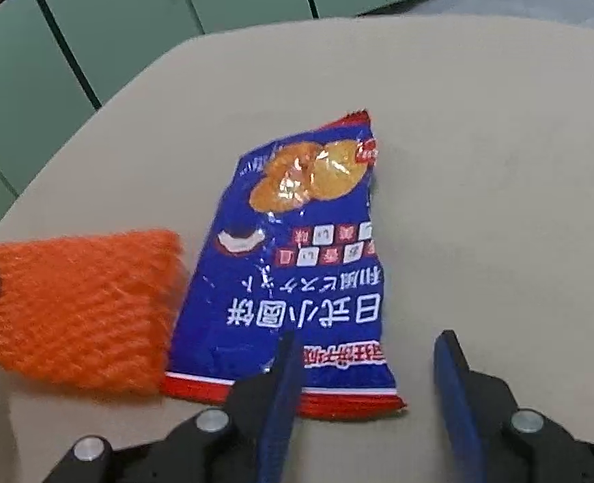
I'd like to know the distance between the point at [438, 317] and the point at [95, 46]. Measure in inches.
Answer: Approximately 54.6in.
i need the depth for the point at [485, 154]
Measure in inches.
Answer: Approximately 6.6in.
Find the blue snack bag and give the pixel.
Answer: [305, 257]
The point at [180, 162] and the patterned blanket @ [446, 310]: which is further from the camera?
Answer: Not found.
